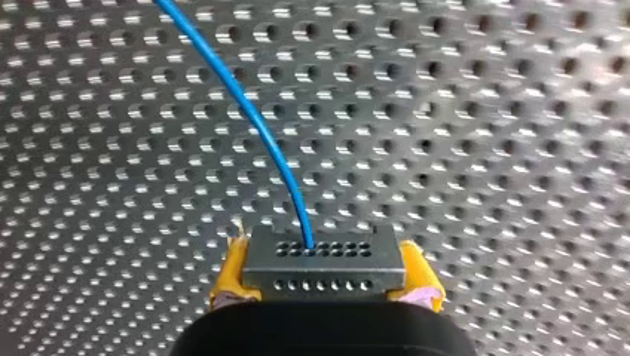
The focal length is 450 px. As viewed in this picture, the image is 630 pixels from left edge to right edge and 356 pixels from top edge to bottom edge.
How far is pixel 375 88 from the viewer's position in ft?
0.743

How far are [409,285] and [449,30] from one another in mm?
140

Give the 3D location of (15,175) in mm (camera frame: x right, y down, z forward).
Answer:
(-200, -10, 297)

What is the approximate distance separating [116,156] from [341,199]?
0.141m

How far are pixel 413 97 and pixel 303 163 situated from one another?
71 mm

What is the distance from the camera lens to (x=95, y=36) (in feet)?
0.794

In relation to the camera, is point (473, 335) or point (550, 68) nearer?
point (550, 68)

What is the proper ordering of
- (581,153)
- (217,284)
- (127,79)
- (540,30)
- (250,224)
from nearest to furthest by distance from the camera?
1. (217,284)
2. (540,30)
3. (581,153)
4. (127,79)
5. (250,224)

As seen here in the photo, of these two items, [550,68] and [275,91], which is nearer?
[550,68]

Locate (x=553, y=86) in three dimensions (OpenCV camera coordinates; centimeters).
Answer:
(11.1, -4.9, 21.0)

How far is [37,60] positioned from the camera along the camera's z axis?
10.03 inches

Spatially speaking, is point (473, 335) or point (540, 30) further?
point (473, 335)

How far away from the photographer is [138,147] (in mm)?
268

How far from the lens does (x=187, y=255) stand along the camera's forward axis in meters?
0.305

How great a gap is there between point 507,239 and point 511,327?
0.068 meters

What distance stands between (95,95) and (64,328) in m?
0.215

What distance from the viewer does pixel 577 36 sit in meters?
0.198

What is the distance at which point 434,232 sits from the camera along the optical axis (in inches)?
10.23

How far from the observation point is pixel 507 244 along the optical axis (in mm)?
254

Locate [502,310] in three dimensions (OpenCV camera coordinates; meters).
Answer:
(0.115, 0.075, 0.278)

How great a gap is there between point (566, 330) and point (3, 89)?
14.60 inches

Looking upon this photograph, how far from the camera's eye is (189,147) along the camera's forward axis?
0.867 ft

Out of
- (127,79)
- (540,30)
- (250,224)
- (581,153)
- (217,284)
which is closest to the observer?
(217,284)
